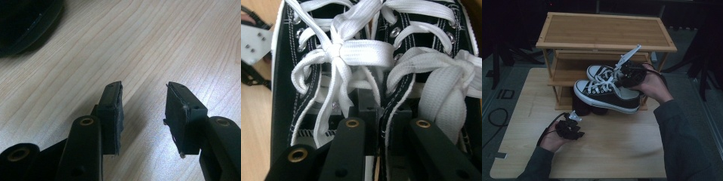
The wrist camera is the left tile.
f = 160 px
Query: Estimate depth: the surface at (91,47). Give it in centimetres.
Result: ~14.7cm.
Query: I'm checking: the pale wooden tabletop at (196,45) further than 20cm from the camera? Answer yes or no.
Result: No.
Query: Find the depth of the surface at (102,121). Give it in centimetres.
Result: ~7.5cm.
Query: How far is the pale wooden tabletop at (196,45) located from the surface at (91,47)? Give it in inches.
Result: ~3.9in.
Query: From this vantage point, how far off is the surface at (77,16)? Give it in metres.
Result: ~0.155m.
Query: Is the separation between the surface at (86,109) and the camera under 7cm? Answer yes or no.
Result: No.
